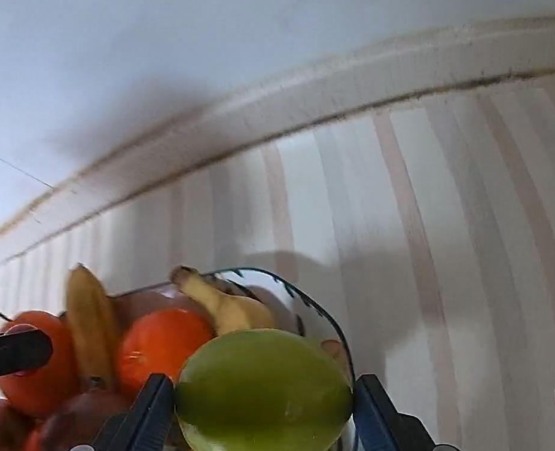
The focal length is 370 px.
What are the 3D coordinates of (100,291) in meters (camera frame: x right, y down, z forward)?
(-0.118, 0.041, 0.224)

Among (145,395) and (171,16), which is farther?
(171,16)

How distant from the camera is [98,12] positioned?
169 millimetres

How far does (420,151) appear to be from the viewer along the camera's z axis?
227 millimetres

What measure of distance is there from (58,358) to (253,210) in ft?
0.556

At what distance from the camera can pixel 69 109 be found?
0.230m

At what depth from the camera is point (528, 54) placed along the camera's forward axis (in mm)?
204

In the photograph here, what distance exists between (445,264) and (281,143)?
0.472 ft

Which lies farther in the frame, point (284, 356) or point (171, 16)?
point (171, 16)

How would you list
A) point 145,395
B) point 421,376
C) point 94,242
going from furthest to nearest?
point 94,242
point 421,376
point 145,395

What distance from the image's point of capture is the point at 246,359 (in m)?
0.103

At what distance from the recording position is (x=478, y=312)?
0.576 feet

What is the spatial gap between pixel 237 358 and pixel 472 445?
0.465ft

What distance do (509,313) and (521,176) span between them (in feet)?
0.286

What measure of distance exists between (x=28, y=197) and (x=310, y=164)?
271mm

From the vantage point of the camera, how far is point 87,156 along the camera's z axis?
27.9cm

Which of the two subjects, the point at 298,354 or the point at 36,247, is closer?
the point at 298,354

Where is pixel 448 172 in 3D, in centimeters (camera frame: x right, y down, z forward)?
(10.7, -3.6, 21.4)

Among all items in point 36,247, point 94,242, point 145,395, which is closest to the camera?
point 145,395

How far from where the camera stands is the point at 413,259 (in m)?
0.202

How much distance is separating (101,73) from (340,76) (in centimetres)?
15.6

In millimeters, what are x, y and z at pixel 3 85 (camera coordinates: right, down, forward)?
(-182, -106, 189)

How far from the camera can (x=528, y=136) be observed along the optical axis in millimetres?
202
